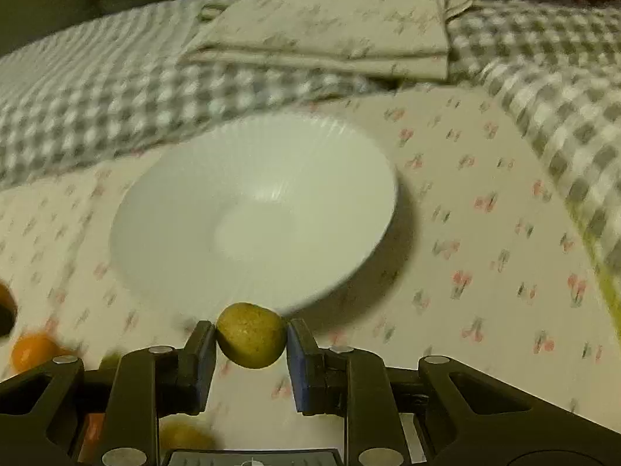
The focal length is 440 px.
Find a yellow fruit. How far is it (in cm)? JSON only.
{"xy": [251, 334], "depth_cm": 12.8}
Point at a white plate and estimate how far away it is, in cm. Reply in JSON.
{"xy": [264, 210], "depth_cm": 35.2}
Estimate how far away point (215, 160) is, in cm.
37.9
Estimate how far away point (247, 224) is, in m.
0.345
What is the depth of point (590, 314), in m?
0.195
